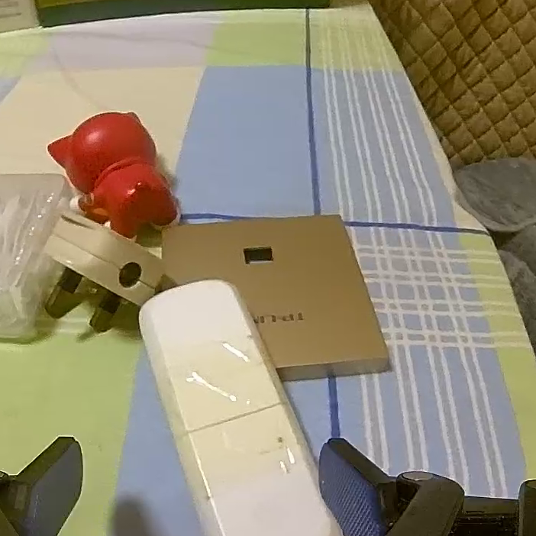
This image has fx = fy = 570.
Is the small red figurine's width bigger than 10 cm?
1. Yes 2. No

2.

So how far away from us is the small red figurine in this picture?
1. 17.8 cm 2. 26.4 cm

2.

